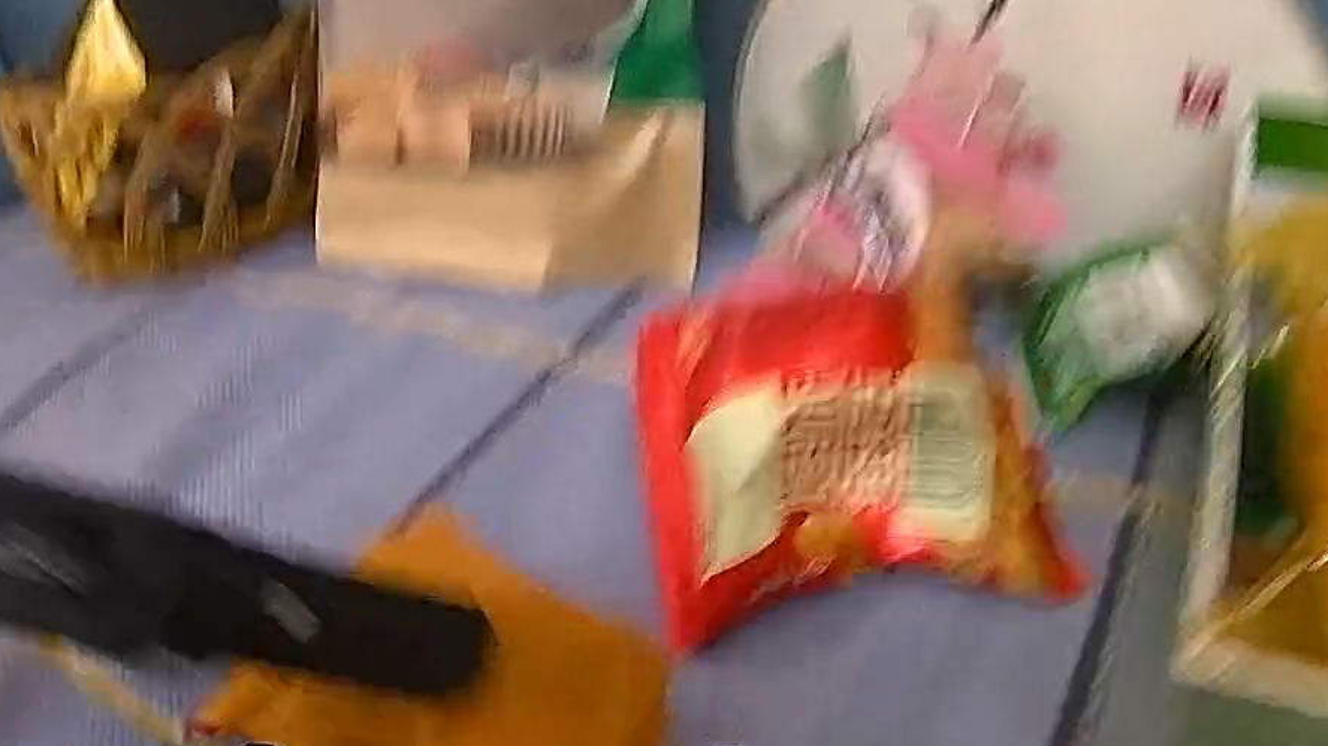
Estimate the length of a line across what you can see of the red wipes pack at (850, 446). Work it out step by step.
Real span ≈ 5.8 cm
Endpoints: (829, 291), (867, 566)
Span in the image = √((867 − 829)² + (566 − 291)²) = 278 px
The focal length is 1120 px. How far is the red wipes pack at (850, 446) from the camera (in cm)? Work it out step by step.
Depth = focal length × real span ÷ span in the image = 1120 × 5.8 ÷ 278 = 23.4 cm
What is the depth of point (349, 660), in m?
0.154
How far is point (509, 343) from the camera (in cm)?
32.8
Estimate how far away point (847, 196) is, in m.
0.282
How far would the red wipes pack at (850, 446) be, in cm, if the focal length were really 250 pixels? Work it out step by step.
Depth = focal length × real span ÷ span in the image = 250 × 5.8 ÷ 278 = 5.2 cm
